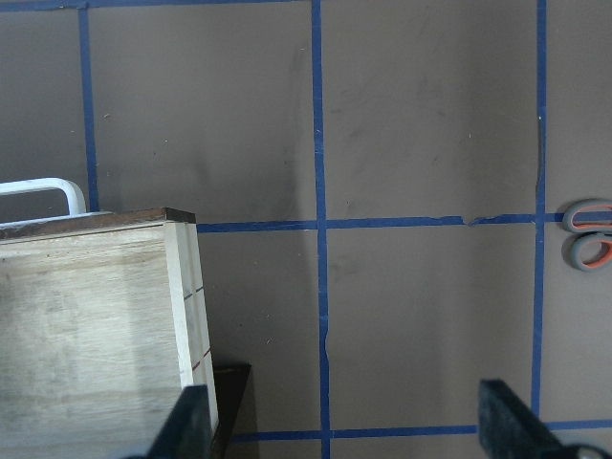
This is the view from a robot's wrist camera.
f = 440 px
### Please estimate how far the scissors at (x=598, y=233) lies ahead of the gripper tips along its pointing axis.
Approximately 328 mm

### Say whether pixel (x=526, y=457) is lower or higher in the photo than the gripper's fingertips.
Lower

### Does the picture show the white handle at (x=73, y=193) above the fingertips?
Yes

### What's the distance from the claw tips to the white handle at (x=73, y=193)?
Approximately 271 mm

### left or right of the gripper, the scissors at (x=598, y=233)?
Right

